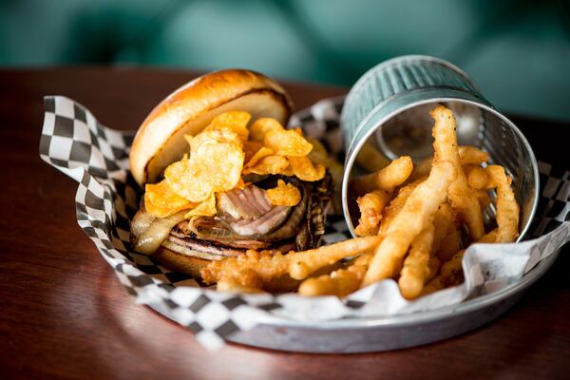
What's the as-the-crow-flies distance from the fried bologna sandwich at (225, 174) to the french fry at (461, 180)? (Unit: m)
0.120 m

What's the as-the-crow-flies distance from the serving basket at (291, 313) to the surface at (477, 258)? (Unit: m)
0.094 m

What's the as-the-crow-flies distance from the toasted bun at (199, 113) to the surface at (516, 249)? (Unit: m)
0.182 m

What's the as-the-crow-flies distance from the surface at (235, 94) to the surface at (21, 102)? (Unit: m)
0.229 m

